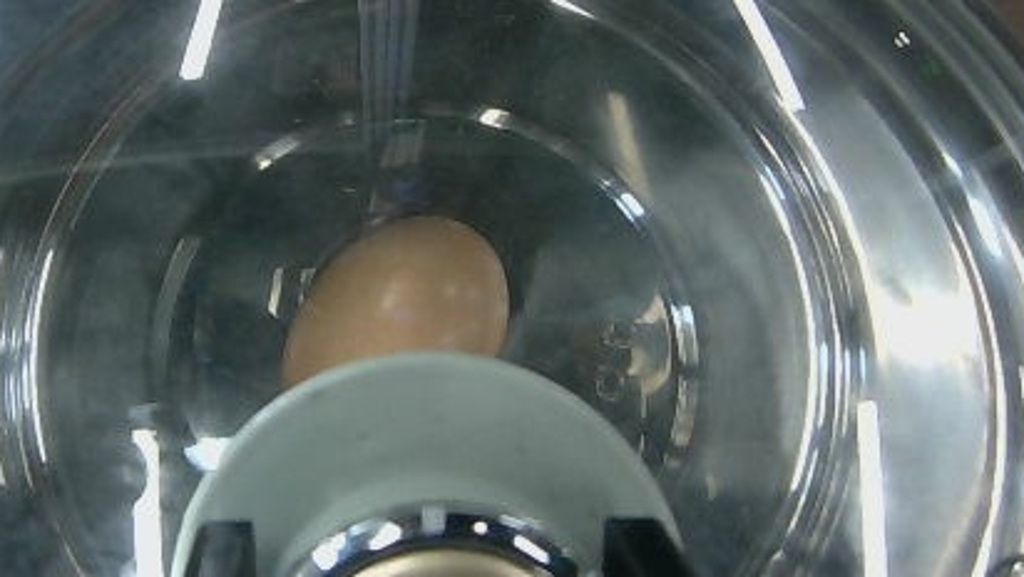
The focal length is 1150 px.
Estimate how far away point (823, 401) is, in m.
0.251
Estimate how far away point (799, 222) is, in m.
0.247
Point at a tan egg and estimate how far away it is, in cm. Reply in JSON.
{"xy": [421, 284], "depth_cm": 28.2}
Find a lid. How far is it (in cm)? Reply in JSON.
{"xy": [548, 11], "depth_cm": 24.7}
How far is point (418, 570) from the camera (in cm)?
13.1
